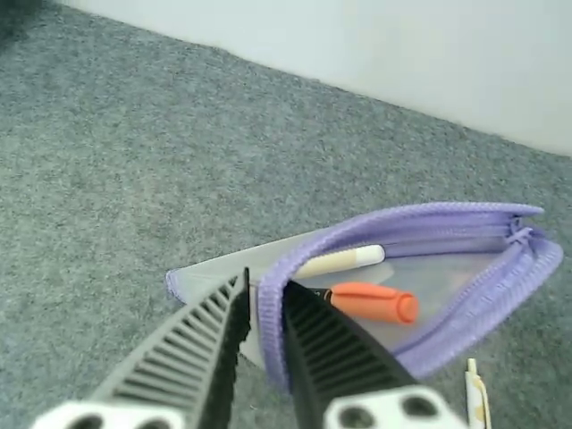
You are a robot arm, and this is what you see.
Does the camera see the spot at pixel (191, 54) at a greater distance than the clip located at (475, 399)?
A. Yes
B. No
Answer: A
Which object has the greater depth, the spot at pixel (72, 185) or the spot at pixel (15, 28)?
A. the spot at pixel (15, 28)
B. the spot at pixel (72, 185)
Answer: A
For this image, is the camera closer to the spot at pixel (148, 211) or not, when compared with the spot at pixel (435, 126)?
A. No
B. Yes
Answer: B
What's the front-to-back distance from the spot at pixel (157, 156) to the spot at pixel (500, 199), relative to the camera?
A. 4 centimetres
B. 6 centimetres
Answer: B
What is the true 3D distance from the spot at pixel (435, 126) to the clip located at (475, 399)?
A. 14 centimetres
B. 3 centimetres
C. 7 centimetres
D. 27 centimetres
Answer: D
